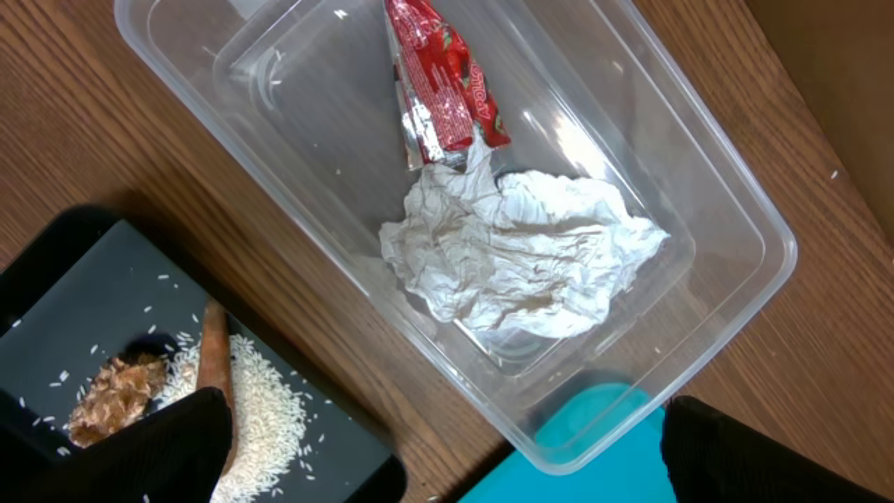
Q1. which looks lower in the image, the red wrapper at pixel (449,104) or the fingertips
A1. the fingertips

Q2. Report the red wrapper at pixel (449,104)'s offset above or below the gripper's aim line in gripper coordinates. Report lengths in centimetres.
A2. 3.3 up

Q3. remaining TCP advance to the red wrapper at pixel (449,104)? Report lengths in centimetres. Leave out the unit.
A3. 21.3

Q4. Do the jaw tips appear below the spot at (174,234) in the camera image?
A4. yes

